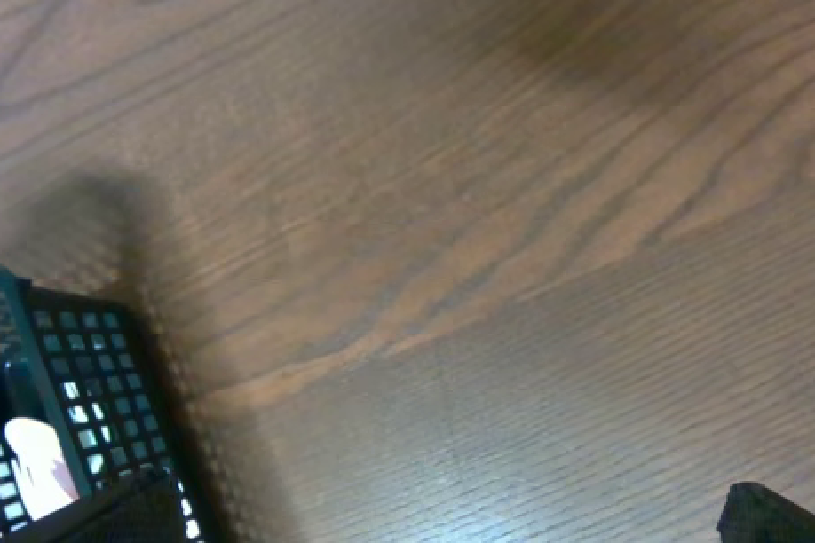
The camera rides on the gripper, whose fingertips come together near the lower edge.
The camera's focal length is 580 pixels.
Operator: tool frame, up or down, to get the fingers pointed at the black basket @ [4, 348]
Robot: down
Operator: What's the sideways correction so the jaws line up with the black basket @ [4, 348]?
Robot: left: 26 cm
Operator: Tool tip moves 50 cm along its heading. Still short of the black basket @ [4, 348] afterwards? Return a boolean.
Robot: false
